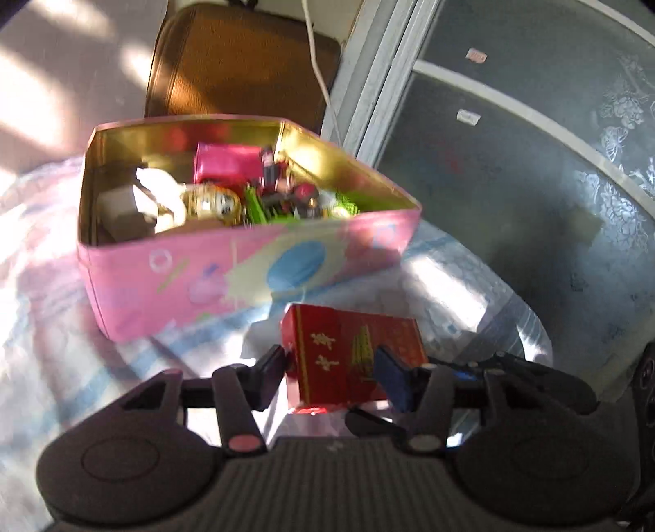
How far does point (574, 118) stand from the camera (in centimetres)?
30.2

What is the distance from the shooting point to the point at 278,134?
450 mm

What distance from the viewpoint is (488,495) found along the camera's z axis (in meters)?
0.04

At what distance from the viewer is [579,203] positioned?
1.128 feet

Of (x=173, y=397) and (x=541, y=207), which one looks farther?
(x=541, y=207)

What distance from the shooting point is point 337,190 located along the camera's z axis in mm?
396

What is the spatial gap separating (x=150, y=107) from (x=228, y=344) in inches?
14.55

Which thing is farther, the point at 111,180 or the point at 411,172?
the point at 411,172

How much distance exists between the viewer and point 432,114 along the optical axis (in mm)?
461

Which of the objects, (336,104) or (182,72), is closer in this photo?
(182,72)

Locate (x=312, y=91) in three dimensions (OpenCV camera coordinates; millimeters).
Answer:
(-44, -360, 498)

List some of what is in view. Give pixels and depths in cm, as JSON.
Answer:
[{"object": "pink tin", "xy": [229, 283], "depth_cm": 18.9}, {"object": "white toy", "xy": [160, 192], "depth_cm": 25.9}, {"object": "magenta box", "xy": [227, 162], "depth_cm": 32.4}, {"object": "red cigarette box", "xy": [348, 360], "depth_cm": 14.8}, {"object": "grey floor", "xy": [531, 185], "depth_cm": 39.0}]

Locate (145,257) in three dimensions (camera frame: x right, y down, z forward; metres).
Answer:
(-0.100, -0.013, 0.138)

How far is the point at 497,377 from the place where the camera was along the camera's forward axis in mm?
88

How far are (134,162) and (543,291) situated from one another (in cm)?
66.2

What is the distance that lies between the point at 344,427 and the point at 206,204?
224 millimetres

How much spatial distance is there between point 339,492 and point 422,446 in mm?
23

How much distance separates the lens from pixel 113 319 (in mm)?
145
